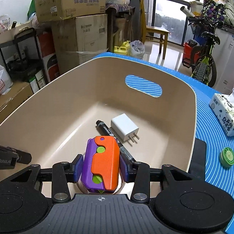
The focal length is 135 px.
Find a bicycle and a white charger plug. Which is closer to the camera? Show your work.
Bicycle: pixel (205, 59), depth: about 63.0 cm
White charger plug: pixel (125, 129), depth: about 24.5 cm
Compare the depths: 24.5 < 63.0
Closer: white charger plug
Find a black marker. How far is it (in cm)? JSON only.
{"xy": [108, 130], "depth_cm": 25.2}
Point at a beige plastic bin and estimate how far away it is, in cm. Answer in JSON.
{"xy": [34, 108], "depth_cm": 17.6}
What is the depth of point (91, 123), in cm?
28.5
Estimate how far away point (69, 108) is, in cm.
24.7
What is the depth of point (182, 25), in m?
1.817
